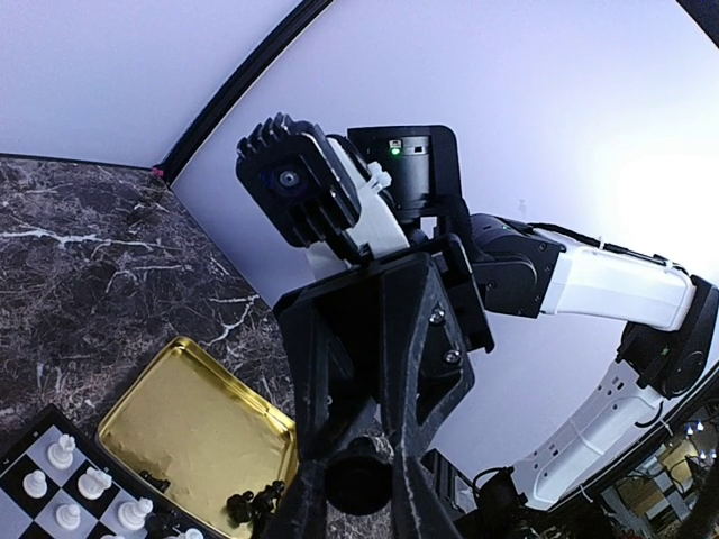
point <382, 88> distance to camera (cm) = 58.8
nearer of point <251, 243> and point <289, 480> = point <289, 480>
range to point <63, 439> (cm) = 18.6
point <239, 502> distance from viewpoint (cm) = 27.7
point <478, 129> depth (from camera) (cm) = 56.0
